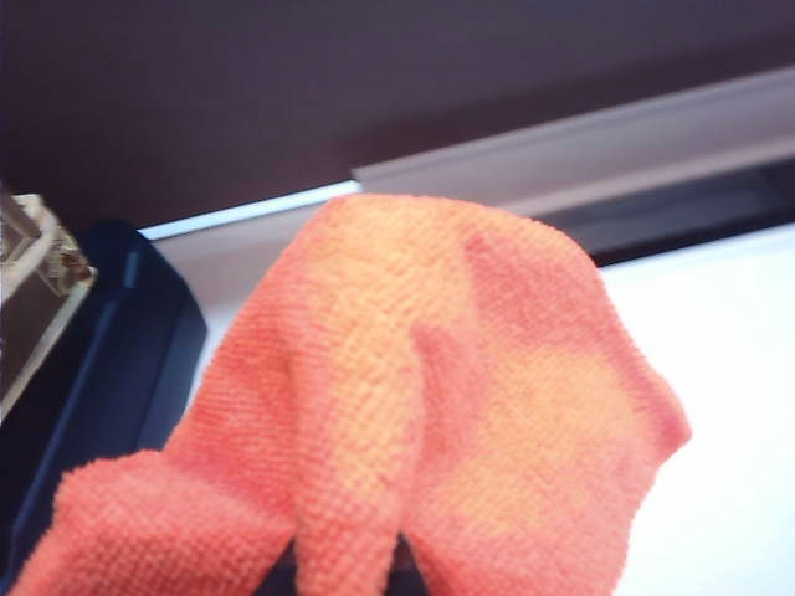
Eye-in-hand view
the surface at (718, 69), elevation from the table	4.3 cm
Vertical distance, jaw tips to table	19.5 cm
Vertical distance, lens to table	28.9 cm
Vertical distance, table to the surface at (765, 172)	0.0 cm
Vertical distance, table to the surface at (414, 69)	9.7 cm
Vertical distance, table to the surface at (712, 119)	3.3 cm
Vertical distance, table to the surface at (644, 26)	9.0 cm
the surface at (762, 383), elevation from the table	0.0 cm
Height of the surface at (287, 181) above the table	3.1 cm
